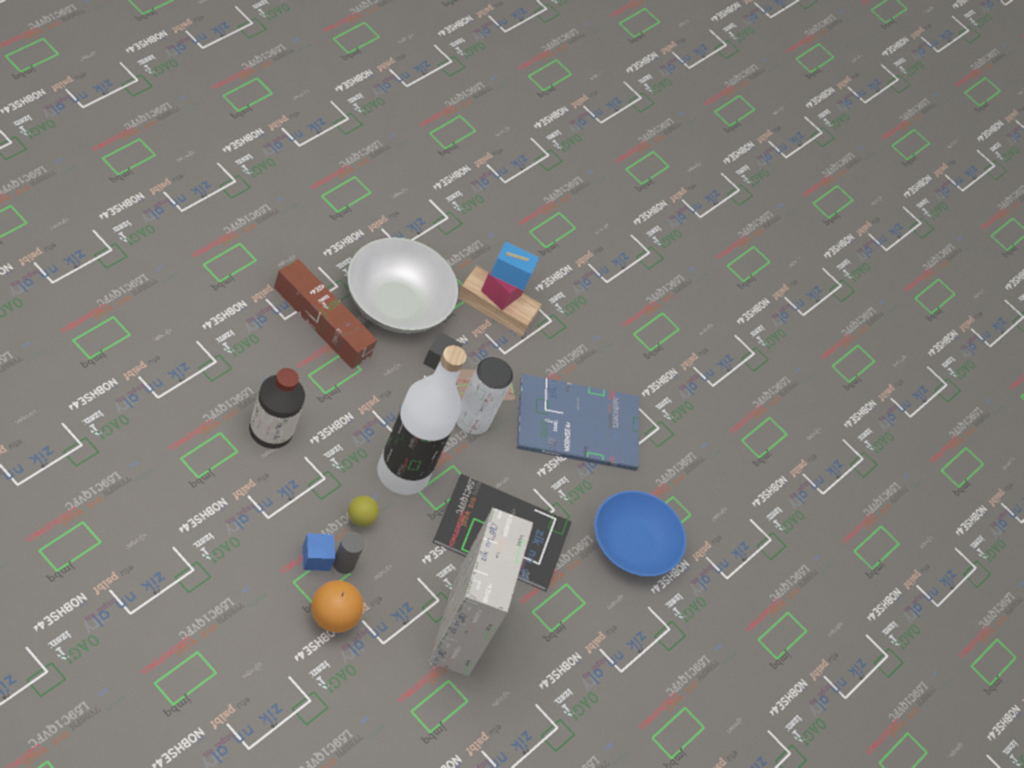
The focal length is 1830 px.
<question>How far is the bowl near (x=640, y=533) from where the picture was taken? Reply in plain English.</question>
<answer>Depth: 2.63 m.</answer>
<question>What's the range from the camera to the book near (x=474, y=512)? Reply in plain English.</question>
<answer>Close to 2.57 m.</answer>
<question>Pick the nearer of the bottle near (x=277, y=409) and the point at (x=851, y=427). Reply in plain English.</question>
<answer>Closer: the bottle near (x=277, y=409)</answer>
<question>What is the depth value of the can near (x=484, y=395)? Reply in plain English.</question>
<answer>2.56 m from the camera.</answer>
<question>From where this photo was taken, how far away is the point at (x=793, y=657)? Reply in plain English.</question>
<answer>That's 2.60 m.</answer>
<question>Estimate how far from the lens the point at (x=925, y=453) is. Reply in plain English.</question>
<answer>Roughly 2.86 m from the viewpoint.</answer>
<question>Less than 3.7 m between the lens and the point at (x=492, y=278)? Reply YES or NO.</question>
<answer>YES.</answer>
